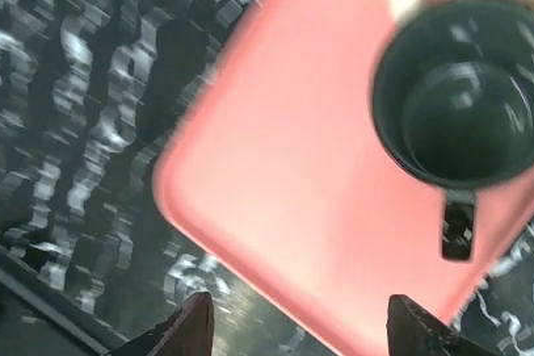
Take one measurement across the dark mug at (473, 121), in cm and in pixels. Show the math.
True size ≈ 8.4 cm
Opposite edges: (382, 56), (531, 163)
Size in the image = √((531 - 382)² + (163 - 56)²) = 183 px
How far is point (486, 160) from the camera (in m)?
0.299
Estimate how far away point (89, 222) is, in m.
0.397
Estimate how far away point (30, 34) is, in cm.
41.2
